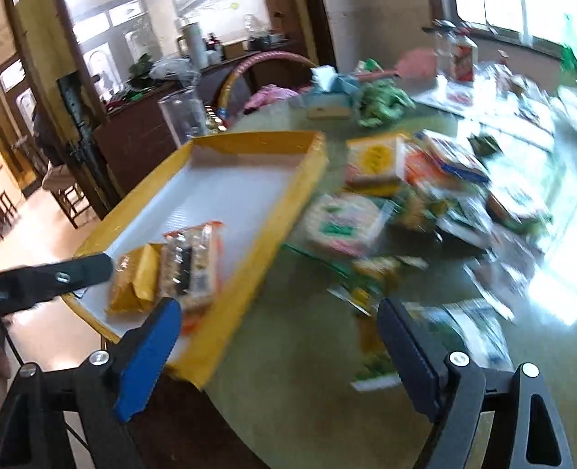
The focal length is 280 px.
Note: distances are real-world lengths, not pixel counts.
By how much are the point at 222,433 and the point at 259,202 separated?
0.244 meters

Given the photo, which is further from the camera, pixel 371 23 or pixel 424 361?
pixel 371 23

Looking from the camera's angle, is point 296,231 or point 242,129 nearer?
point 296,231

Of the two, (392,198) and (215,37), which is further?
(215,37)

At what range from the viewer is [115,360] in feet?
0.224

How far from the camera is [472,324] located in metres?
0.156

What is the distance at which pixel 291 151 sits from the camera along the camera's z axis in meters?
0.374

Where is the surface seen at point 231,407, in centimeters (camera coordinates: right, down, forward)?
(-4.5, 14.2, 19.7)

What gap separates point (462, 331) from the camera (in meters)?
0.153

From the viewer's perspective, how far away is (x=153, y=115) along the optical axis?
1097 millimetres

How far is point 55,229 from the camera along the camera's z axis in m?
2.098

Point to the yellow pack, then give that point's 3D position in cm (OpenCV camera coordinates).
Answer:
(134, 282), at (-14.1, 4.5, 22.9)

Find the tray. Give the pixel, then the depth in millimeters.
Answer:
[304, 180], 292 millimeters

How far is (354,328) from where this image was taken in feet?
0.762

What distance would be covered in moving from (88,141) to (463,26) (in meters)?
2.065

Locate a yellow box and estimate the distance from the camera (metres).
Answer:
[374, 163], 0.300 metres

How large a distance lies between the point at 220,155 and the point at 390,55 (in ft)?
5.495

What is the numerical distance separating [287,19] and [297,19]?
0.224 feet

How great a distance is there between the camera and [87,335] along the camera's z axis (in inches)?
46.34

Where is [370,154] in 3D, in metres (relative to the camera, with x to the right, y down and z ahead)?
(0.097, -0.093, 0.313)

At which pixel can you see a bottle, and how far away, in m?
(456, 53), 0.583 m
